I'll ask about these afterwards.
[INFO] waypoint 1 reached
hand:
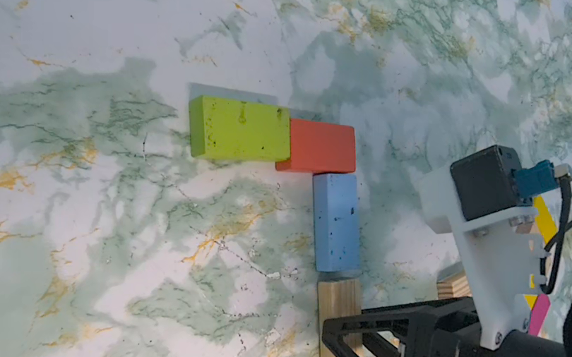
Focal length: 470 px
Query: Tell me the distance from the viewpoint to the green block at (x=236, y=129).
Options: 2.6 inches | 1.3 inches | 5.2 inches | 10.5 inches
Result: 10.5 inches
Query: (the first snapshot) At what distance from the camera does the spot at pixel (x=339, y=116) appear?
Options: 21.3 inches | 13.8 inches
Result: 13.8 inches
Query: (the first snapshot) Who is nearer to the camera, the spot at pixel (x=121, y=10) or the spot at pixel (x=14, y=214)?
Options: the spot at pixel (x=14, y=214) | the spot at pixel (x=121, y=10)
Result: the spot at pixel (x=14, y=214)
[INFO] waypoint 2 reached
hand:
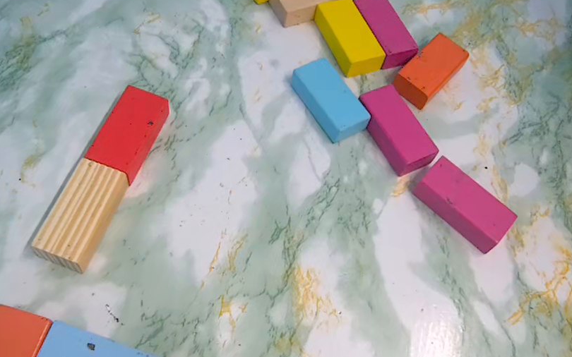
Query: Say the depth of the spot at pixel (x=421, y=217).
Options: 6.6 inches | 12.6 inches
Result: 12.6 inches
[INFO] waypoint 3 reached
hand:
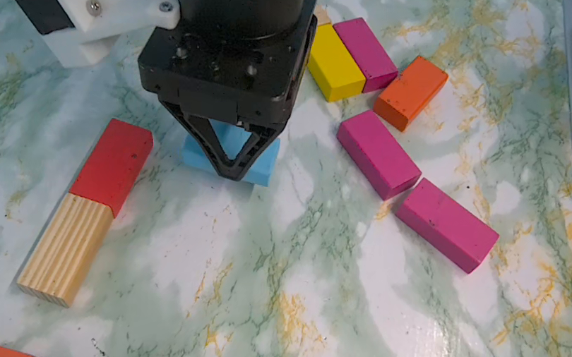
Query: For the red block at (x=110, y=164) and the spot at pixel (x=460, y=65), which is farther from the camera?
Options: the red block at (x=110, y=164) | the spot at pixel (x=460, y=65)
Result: the spot at pixel (x=460, y=65)
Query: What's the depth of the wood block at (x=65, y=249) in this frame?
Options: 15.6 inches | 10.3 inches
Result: 10.3 inches
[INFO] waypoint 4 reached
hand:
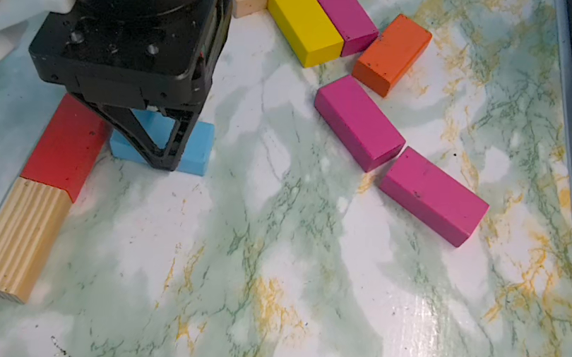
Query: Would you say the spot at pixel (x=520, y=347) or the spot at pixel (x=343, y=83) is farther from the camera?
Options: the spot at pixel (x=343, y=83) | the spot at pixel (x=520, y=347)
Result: the spot at pixel (x=343, y=83)
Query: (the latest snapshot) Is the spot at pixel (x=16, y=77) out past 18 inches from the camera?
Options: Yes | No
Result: No
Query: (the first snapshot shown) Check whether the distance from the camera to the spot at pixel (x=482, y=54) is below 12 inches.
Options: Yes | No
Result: No
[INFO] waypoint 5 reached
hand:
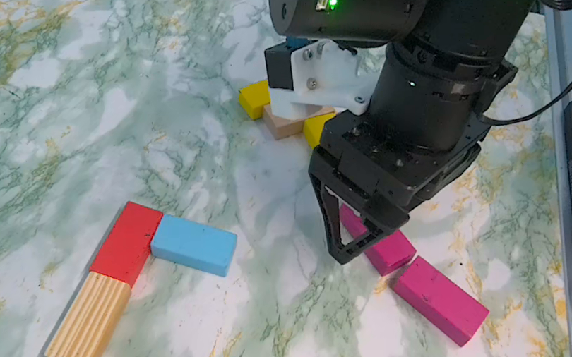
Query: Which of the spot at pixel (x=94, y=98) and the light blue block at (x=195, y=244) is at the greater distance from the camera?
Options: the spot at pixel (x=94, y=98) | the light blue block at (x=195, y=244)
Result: the spot at pixel (x=94, y=98)
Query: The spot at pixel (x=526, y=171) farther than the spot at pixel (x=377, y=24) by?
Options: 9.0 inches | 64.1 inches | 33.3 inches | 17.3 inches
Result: 9.0 inches
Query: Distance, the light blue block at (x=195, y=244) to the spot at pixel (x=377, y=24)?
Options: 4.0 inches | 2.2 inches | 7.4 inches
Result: 7.4 inches
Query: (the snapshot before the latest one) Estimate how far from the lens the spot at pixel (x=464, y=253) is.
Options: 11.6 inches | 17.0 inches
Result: 11.6 inches
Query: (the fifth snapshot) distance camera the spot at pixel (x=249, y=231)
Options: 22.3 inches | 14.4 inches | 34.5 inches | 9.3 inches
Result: 14.4 inches
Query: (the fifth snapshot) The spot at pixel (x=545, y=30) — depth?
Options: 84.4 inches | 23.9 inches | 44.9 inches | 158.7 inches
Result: 23.9 inches
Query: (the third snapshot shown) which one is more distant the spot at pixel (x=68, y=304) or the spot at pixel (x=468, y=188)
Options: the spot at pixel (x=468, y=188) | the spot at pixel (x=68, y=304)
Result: the spot at pixel (x=468, y=188)
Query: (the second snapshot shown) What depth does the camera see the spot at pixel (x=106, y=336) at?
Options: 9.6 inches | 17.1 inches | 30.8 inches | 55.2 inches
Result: 9.6 inches
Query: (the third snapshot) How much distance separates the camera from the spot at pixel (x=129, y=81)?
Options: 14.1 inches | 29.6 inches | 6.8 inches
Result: 14.1 inches
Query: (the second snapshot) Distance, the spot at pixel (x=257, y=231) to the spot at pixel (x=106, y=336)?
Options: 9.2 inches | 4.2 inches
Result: 4.2 inches
